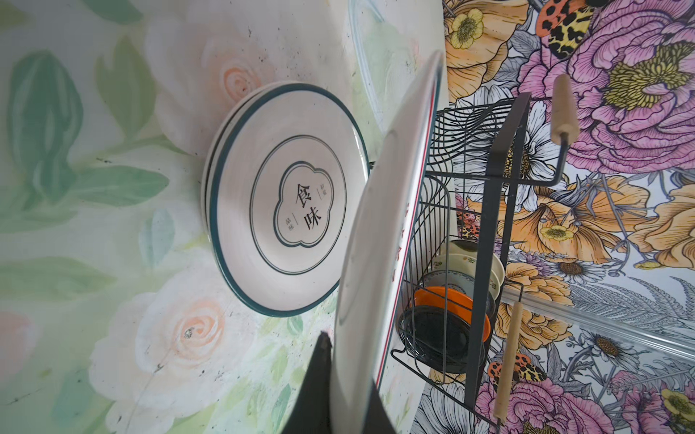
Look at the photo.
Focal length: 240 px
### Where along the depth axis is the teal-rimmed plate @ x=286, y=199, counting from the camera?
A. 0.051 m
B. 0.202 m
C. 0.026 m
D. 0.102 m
B

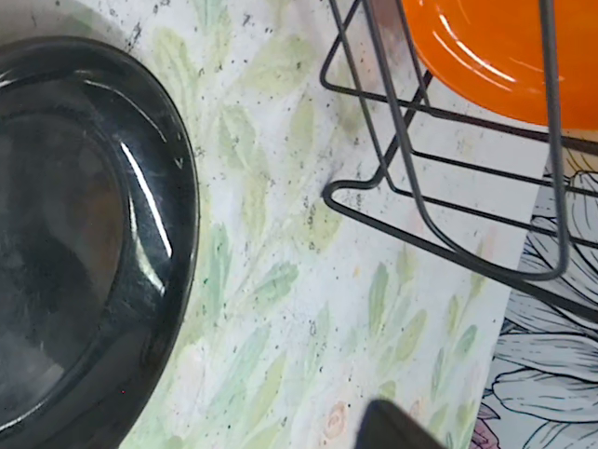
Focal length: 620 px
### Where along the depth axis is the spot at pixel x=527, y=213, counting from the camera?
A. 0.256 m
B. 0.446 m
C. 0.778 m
C

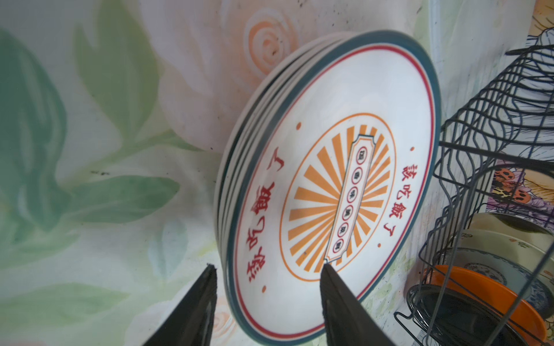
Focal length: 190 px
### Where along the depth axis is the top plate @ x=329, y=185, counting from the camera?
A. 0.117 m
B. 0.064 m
A

